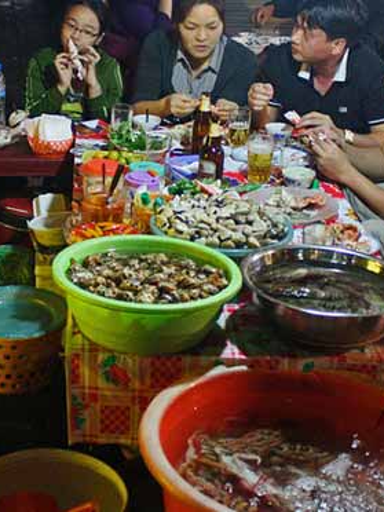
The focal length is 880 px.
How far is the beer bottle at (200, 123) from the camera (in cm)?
420.7
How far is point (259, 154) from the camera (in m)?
3.938
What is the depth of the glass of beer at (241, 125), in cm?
453.9
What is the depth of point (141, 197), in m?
3.344
